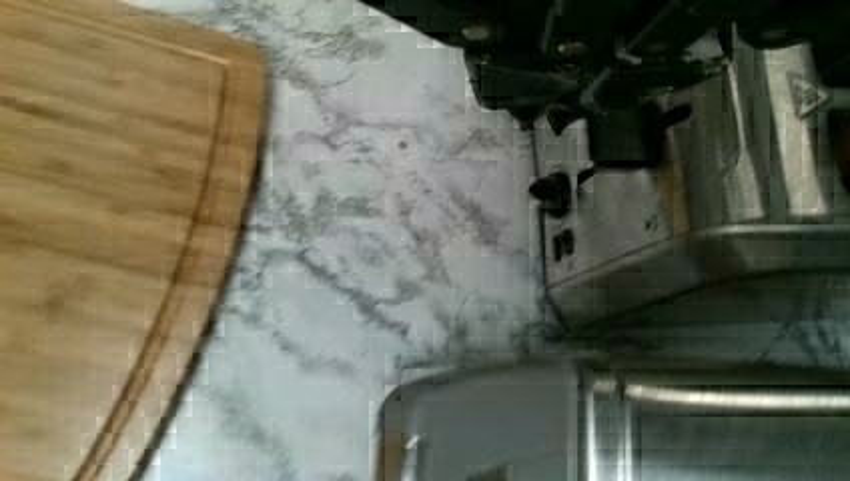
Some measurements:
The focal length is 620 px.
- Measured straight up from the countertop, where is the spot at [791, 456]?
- Roughly 0.205 m.
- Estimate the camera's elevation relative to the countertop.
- Roughly 0.390 m.
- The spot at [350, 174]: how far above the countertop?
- Roughly 0.000 m.
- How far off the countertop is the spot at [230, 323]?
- Roughly 0.000 m.
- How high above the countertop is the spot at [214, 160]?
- Roughly 0.017 m.
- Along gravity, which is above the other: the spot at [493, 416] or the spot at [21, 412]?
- The spot at [493, 416].
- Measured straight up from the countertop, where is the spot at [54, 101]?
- Roughly 0.018 m.
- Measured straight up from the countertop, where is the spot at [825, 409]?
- Roughly 0.202 m.
